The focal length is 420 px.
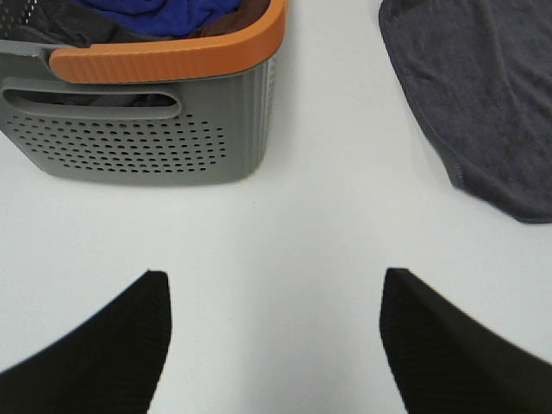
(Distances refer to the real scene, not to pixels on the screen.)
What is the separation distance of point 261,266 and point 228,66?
0.628ft

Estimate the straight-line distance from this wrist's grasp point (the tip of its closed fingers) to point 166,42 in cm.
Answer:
18.6

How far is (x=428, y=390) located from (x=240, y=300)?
29.1 cm

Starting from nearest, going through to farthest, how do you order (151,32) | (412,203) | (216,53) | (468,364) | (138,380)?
(468,364), (138,380), (216,53), (412,203), (151,32)

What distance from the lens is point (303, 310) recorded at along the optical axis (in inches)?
14.47

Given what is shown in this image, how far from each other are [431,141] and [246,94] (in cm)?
24.2

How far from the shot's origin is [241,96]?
30.4cm

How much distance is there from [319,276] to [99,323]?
1.014ft

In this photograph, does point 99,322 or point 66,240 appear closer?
point 99,322

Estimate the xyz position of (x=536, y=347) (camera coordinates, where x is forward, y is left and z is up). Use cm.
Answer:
(35.7, -21.9, -13.2)

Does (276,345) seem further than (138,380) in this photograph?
Yes

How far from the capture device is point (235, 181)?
1.409 ft

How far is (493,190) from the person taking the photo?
1.363 ft

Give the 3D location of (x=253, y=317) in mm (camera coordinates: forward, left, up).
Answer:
(364, 18, -111)

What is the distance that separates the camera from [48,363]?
0.073 meters

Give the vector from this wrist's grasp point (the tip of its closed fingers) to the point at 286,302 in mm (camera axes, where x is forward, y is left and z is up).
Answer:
(250, -11, -68)

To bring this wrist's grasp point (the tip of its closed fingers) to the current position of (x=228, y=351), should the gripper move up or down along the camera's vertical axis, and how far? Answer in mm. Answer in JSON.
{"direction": "down", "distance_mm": 102}

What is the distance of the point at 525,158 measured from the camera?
1.470 feet

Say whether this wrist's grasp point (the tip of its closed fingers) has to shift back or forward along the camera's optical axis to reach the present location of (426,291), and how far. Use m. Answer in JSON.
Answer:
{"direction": "back", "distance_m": 0.018}

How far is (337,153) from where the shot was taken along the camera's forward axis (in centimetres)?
44.8

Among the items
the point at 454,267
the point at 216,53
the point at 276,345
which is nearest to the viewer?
the point at 216,53

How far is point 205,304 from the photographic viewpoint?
14.51 inches

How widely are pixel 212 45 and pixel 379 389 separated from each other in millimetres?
285

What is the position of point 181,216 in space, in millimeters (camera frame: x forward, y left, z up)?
(409, 89, -27)

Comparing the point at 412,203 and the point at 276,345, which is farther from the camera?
the point at 412,203

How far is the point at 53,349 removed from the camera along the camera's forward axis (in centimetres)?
7.8

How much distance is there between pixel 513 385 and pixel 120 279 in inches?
14.14
